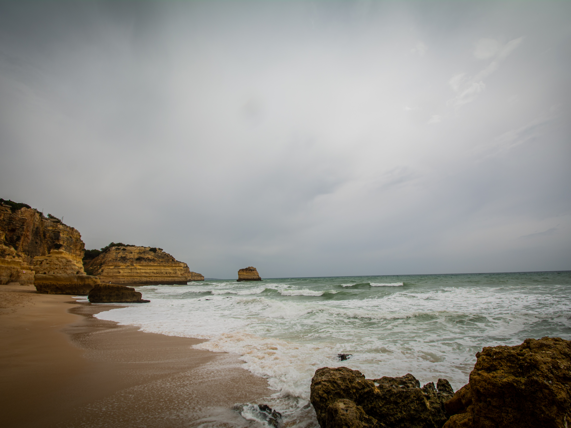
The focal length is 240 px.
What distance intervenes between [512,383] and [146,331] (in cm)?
897

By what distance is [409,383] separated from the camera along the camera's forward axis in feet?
9.79

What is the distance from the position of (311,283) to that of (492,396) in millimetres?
43354

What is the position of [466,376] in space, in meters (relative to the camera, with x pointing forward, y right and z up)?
(4.30, 3.22, -2.91)

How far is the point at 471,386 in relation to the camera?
7.60 ft

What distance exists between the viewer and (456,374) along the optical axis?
4431mm

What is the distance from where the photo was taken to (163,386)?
3774 mm

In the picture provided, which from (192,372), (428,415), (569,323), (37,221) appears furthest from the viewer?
(37,221)

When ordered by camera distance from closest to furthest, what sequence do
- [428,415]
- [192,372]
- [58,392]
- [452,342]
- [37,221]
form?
[428,415] < [58,392] < [192,372] < [452,342] < [37,221]

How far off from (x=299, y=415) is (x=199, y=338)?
4942 mm

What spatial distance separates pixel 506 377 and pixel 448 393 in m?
1.26

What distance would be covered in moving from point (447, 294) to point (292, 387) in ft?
63.2

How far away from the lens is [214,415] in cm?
298

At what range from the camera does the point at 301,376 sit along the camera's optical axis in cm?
419

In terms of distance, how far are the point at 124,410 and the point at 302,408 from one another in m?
2.29

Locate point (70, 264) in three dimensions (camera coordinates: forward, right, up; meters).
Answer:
(19.47, -17.62, -4.17)

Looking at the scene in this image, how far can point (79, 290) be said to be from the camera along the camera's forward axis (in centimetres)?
2009

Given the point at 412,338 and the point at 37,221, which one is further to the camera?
the point at 37,221

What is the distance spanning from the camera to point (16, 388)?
3376 mm

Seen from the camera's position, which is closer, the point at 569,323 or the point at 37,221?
the point at 569,323

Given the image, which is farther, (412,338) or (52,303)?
(52,303)

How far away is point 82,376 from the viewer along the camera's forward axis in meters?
4.00

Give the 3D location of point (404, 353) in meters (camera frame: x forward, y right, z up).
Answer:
(5.57, 2.75, -3.24)
